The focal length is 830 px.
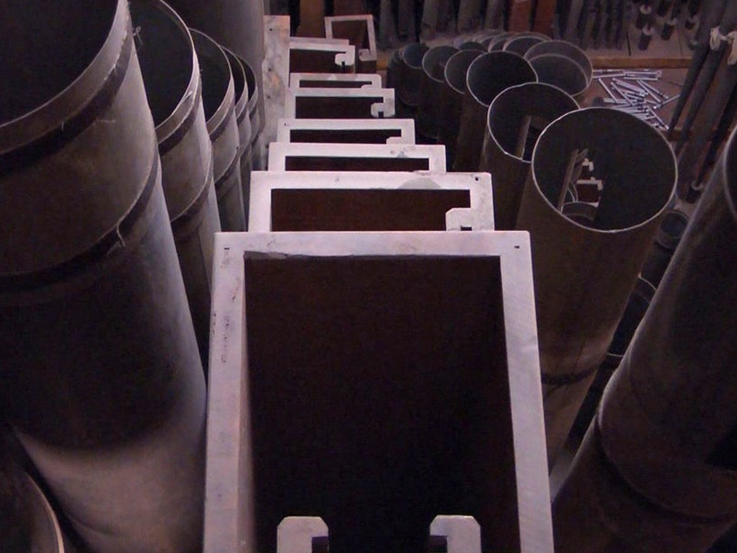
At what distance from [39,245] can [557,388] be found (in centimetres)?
187

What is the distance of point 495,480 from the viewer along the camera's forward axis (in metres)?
1.53

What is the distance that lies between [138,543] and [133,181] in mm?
1084

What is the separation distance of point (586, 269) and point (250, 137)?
4.21 ft

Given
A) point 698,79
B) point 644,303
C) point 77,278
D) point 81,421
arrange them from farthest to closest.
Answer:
point 698,79 → point 644,303 → point 81,421 → point 77,278

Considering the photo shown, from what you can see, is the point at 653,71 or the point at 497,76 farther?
the point at 653,71

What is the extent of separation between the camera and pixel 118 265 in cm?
126

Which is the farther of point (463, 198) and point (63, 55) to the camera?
point (463, 198)

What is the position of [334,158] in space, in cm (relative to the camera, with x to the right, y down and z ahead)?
(-10, -36, 257)

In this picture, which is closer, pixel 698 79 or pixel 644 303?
pixel 644 303

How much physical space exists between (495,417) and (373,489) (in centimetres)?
71

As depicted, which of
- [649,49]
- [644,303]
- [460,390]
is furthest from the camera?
[649,49]

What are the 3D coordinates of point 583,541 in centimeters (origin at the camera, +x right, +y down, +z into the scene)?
(51, 63, 197)

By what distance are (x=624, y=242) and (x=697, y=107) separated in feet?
9.90

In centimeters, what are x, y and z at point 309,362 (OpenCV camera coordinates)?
(-12, 18, 174)

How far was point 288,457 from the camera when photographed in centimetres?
198

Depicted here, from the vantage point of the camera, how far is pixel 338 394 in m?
1.85

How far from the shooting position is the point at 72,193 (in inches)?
43.2

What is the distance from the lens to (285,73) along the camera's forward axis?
3.70 metres

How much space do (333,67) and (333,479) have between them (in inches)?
101

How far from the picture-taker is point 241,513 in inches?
52.6

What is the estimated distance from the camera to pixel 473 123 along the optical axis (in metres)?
3.18

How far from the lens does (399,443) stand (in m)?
2.01
